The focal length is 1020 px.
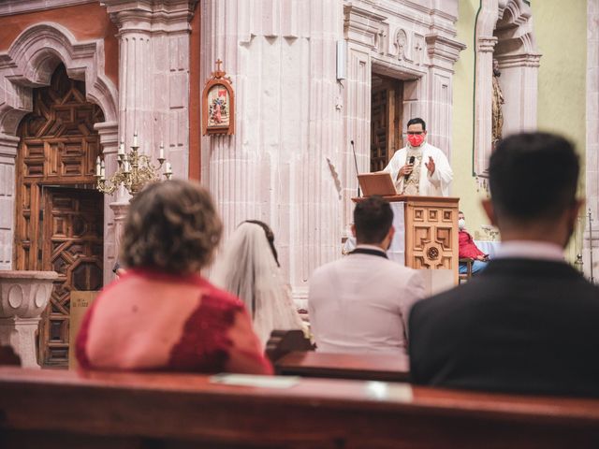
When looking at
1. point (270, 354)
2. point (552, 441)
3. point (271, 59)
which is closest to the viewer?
point (552, 441)

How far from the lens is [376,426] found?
2.32 meters

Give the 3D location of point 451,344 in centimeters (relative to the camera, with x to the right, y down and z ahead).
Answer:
(40, 31, 265)

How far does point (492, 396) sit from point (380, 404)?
32 cm

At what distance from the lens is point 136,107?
12.3 metres

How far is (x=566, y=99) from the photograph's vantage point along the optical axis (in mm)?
20016

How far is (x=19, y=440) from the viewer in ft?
9.26

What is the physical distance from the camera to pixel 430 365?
8.96 ft

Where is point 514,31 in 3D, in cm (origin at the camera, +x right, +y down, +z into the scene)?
(395, -356, 1875)

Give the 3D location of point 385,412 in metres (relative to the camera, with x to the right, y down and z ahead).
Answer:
(0.19, 0.43, 2.30)

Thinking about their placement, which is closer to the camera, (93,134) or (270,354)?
(270,354)

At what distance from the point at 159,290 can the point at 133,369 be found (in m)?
0.25

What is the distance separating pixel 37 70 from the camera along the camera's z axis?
1378cm

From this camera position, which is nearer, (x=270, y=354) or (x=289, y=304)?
(x=270, y=354)

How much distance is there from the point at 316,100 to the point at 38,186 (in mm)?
4555

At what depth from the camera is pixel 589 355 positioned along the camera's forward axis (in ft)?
8.28

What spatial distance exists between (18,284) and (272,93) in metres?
3.60

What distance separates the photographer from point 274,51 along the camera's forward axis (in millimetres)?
11742

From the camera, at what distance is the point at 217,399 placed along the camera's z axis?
2430mm

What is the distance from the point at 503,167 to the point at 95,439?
4.25 feet

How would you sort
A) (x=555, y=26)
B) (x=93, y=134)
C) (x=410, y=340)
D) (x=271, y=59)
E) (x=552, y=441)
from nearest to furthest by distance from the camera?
(x=552, y=441) < (x=410, y=340) < (x=271, y=59) < (x=93, y=134) < (x=555, y=26)

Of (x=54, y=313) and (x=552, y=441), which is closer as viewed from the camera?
(x=552, y=441)

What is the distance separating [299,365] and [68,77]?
1070 centimetres
